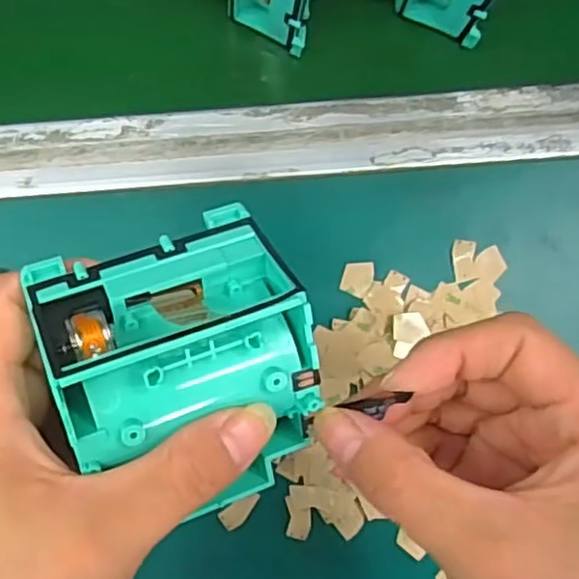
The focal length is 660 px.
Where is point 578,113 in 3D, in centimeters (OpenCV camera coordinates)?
(14.2, -8.8, 34.9)

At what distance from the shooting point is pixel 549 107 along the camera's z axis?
1.144 feet

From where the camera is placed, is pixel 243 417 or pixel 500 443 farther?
pixel 500 443

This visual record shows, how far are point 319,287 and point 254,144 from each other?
78mm

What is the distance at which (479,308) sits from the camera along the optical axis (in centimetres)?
33.1

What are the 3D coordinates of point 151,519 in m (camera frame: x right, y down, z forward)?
(-0.036, 0.059, 0.169)

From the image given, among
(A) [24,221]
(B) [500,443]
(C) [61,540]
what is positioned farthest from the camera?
(A) [24,221]

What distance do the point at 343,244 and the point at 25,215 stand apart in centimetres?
15.9

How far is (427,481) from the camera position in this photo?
0.19 meters

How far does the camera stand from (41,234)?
12.55 inches

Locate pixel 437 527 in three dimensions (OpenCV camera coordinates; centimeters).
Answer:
(3.8, 6.3, 18.3)

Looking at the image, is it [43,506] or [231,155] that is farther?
[231,155]

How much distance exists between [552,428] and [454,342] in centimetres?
3.4

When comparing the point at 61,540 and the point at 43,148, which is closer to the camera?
the point at 61,540

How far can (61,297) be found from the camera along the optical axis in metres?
0.18

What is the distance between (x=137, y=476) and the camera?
0.566 feet

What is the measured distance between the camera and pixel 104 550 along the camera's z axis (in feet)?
0.53

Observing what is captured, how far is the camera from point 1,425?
0.17 metres

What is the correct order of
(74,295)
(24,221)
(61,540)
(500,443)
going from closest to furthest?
(61,540), (74,295), (500,443), (24,221)

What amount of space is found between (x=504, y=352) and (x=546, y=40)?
0.26m

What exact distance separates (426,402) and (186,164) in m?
0.18

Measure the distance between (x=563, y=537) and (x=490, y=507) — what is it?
0.058 ft

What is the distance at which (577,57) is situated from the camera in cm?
39.2
